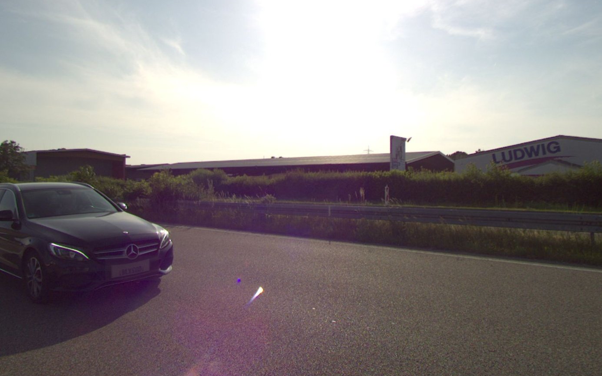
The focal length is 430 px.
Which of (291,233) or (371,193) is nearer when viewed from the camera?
(291,233)

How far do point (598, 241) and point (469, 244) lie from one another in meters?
2.13

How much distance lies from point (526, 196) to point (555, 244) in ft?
74.1

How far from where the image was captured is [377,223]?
423 inches

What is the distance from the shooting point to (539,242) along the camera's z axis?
29.0 feet

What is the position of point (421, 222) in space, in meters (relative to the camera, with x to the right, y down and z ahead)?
(2.71, 0.75, 10.18)

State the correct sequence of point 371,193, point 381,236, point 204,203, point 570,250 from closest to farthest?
point 570,250, point 381,236, point 204,203, point 371,193

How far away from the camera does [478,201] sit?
30.7 metres

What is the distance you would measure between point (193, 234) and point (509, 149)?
148 feet

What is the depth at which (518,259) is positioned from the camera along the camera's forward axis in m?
7.96

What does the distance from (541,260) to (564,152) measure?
4412cm

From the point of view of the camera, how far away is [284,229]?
11.9 metres

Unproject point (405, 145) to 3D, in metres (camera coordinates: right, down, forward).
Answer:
(11.00, -4.40, 47.29)

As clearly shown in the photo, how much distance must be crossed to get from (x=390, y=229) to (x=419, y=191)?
23281mm

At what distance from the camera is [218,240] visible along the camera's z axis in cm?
1064

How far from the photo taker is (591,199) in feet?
87.1

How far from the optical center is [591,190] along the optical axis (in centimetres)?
2659

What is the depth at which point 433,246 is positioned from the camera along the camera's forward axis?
30.4 feet

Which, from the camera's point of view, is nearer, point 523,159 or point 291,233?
point 291,233

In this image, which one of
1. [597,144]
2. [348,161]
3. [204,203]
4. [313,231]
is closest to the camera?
[313,231]

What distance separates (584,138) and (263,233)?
44.1 m

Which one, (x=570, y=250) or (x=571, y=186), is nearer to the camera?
(x=570, y=250)

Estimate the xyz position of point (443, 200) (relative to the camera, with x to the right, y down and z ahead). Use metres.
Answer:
(10.16, 0.84, 32.21)
